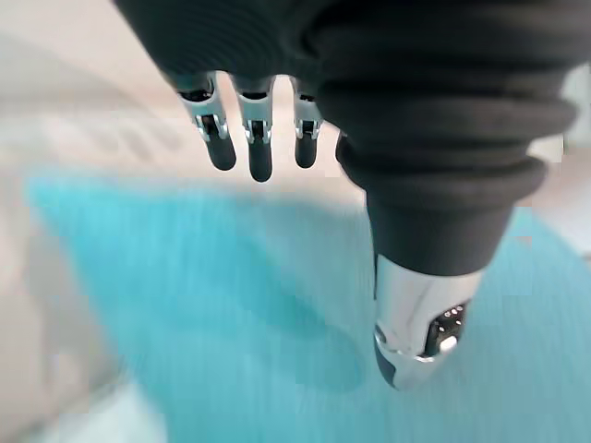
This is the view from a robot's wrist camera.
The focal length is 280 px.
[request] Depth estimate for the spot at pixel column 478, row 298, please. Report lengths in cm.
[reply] 12.1
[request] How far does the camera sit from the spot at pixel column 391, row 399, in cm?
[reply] 11.5
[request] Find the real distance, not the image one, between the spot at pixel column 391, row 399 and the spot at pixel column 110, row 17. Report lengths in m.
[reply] 0.264
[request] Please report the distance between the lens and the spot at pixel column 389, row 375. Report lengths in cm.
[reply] 8.4
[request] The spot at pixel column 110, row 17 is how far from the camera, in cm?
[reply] 17.6
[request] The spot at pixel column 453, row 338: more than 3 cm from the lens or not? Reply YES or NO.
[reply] YES
